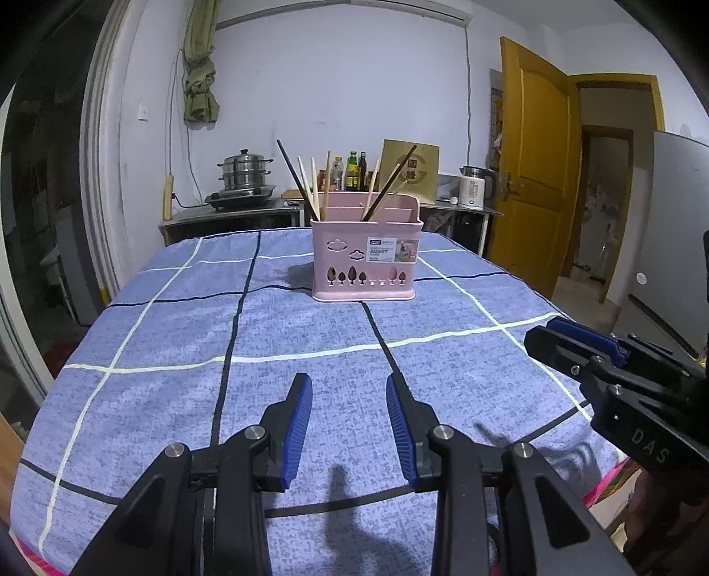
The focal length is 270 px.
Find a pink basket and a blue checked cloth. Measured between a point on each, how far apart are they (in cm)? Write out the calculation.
Pink basket: at (363, 261), depth ≈ 35.5 cm
Blue checked cloth: at (138, 387), depth ≈ 20.3 cm
Offset in the image plane ≈ 26.8 cm
Depth offset = 35.5 - 20.3 = 15.2 cm
Total distance = sqrt(offset in the image plane^2 + depth offset^2) = sqrt(26.8^2 + 15.2^2) = 30.8 cm
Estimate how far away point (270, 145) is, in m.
1.410
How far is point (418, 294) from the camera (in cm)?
39.8
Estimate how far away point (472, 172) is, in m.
1.223
